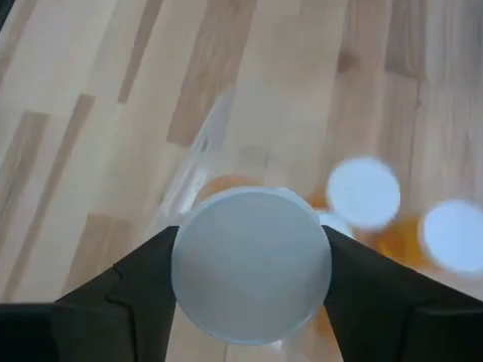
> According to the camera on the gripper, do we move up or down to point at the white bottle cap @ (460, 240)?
Down
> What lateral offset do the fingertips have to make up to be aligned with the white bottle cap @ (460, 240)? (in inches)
Right: 5.3 inches
